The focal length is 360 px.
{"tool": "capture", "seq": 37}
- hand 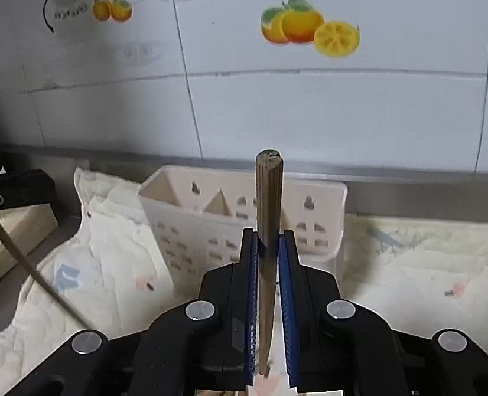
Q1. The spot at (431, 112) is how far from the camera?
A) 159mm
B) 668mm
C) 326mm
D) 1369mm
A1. C)

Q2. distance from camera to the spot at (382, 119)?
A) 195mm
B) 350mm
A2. B)

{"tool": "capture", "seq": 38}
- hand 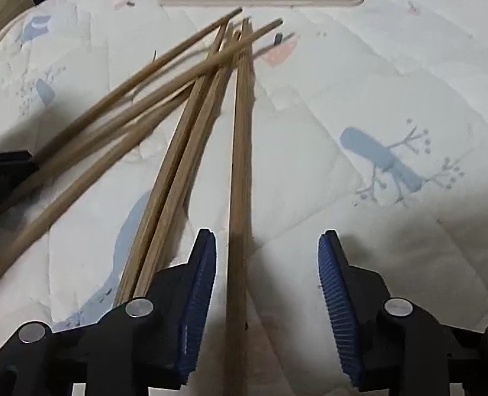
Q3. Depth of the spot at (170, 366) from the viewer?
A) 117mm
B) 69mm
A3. B)

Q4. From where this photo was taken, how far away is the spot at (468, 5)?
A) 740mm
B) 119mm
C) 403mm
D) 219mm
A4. D)

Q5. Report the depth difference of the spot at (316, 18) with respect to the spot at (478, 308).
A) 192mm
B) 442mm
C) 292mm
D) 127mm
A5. D)

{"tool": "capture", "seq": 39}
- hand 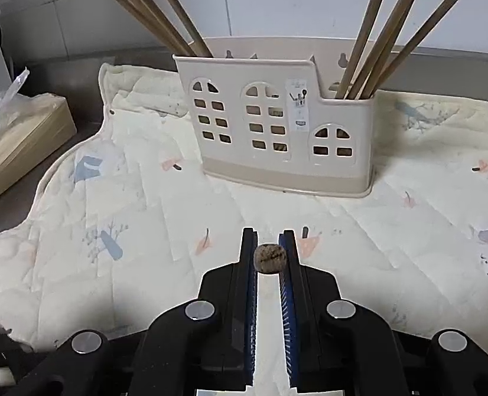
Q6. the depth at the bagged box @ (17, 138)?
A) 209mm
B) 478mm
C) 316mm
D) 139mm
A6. B)

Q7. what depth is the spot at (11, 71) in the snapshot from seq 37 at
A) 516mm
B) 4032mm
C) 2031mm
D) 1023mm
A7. A)

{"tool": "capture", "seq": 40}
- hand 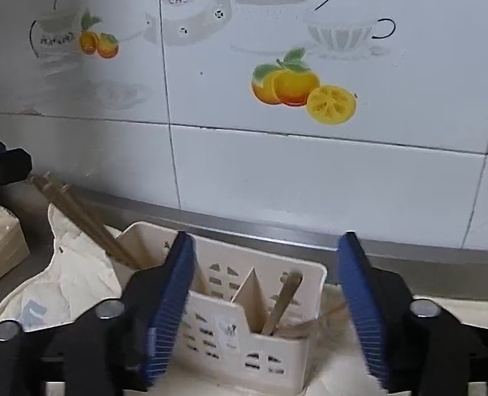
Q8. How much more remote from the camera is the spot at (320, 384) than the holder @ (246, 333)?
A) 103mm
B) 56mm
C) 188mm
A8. B)

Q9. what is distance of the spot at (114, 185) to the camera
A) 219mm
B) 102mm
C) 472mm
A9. C)

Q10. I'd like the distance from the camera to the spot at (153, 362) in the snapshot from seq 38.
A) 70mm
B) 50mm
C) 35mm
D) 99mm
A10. A)

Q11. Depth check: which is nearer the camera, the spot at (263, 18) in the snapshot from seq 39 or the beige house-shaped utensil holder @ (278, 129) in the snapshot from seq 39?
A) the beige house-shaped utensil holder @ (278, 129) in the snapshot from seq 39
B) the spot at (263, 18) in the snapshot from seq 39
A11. A)

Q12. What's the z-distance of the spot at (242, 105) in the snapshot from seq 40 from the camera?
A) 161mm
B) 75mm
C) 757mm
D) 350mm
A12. D)

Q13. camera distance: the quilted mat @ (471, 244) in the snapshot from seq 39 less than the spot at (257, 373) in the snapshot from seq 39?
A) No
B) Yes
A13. A)

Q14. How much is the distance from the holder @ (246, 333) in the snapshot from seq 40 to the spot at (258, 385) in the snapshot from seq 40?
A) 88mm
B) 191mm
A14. A)

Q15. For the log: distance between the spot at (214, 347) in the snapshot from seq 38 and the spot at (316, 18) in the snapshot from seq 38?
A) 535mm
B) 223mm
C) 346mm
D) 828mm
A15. B)

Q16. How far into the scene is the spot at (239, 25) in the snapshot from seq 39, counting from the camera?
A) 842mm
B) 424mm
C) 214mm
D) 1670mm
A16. B)

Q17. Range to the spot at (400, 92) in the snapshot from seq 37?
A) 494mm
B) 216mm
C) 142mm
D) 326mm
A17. D)

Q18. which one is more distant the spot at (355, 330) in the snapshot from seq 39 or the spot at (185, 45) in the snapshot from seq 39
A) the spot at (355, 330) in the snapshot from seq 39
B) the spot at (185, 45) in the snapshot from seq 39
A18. B)

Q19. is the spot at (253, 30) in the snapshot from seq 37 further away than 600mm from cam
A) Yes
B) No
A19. B)

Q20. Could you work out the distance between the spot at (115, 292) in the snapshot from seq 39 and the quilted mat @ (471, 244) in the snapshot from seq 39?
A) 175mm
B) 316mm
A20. B)

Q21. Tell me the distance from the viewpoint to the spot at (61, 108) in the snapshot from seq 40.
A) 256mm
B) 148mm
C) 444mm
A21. C)

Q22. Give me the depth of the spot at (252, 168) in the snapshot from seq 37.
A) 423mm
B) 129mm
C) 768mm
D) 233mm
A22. A)

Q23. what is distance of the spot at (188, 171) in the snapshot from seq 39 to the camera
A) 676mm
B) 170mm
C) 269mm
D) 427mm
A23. D)

